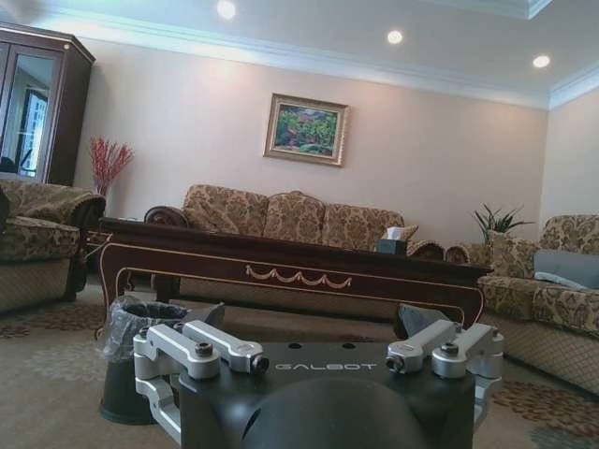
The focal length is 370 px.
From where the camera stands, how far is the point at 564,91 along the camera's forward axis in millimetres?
3807

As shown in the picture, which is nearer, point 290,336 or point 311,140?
point 290,336

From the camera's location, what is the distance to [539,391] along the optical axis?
1569 millimetres

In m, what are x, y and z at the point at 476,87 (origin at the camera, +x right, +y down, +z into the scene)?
(1.965, -1.507, 3.929)

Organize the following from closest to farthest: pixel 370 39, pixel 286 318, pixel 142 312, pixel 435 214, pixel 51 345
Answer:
pixel 142 312 → pixel 51 345 → pixel 286 318 → pixel 370 39 → pixel 435 214

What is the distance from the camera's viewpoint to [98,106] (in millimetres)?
3610

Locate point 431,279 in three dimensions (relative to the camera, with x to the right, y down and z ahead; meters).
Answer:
(0.608, 0.232, 1.622)

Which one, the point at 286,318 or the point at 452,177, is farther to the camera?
the point at 452,177

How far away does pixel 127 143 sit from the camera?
142.38 inches

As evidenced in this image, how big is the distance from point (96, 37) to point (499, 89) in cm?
423.3

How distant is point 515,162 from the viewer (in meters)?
3.906

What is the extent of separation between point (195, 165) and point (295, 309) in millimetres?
1839

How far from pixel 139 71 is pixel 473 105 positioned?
348.7 cm

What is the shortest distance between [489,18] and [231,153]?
2535 millimetres

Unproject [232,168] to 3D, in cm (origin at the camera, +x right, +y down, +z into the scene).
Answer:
(-62.3, -58.3, 368.8)

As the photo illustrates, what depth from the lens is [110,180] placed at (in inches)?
136.18

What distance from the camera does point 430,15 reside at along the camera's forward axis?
3.039 meters

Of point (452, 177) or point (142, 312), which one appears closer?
point (142, 312)

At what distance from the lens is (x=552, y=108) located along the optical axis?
12.913ft

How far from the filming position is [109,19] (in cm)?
363.6

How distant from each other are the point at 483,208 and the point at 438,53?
1631 mm

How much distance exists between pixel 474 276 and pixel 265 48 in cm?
316.1

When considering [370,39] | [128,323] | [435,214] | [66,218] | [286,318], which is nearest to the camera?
[128,323]
